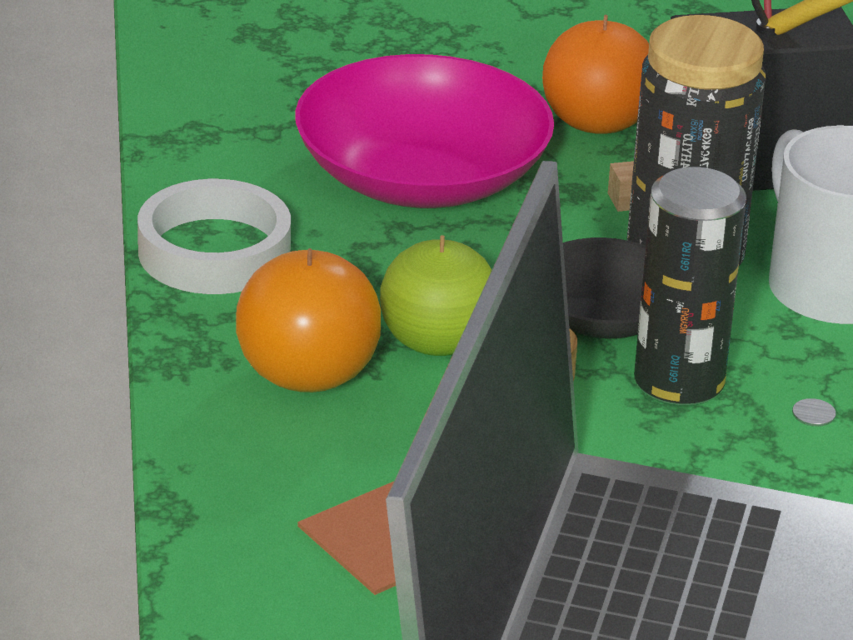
what depth is the coin at (x=814, y=412) at
About 1.74 meters

how far the coin at (x=814, y=412) from the bowl at (x=424, y=128)
About 0.37 meters

How much distance separates the camera from the spot at (x=748, y=501)?
About 1.65 meters

Give the depth of the jar at (x=697, y=108) relative to the camera.
About 1.77 meters

